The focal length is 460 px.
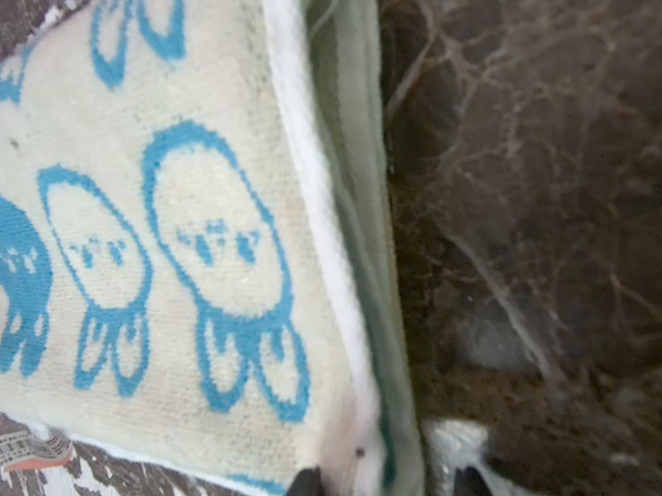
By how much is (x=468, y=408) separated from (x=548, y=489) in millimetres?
22

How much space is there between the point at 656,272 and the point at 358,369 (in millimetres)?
56

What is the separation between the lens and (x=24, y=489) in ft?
0.948

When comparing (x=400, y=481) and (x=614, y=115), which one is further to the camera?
(x=400, y=481)

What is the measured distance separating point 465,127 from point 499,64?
12mm

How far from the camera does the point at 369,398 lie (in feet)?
0.294

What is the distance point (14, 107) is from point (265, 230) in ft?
0.290

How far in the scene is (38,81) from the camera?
124 mm

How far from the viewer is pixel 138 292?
0.136 metres

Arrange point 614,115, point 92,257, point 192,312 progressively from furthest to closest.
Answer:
1. point 92,257
2. point 192,312
3. point 614,115

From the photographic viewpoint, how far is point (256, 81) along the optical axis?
0.264ft

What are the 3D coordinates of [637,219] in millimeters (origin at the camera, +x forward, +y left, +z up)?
(72, -52, 5)

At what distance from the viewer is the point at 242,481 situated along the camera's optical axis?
0.121m

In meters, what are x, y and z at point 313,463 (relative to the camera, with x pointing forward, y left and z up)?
(0.102, 0.003, -0.044)

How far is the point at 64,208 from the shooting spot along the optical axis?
142 mm

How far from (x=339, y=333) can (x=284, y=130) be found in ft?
0.124

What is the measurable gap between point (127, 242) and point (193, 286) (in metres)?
0.025

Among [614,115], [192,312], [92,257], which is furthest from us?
[92,257]

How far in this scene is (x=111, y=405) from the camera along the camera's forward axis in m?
0.150

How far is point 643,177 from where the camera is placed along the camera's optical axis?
2.75 inches

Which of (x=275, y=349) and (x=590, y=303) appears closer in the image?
(x=590, y=303)

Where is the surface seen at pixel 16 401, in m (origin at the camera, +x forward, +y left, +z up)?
(0.191, 0.117, -0.054)

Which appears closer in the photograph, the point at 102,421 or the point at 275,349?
the point at 275,349
